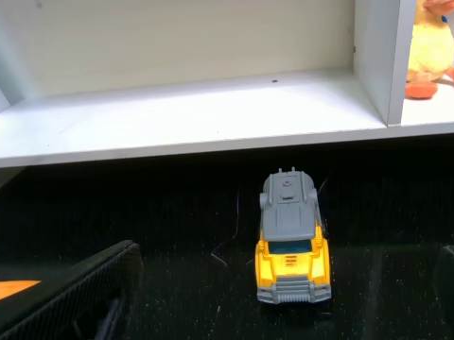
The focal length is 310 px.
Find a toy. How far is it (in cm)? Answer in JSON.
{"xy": [291, 249], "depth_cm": 23.1}
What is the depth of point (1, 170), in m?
0.45
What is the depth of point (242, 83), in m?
0.43
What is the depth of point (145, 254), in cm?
31.6
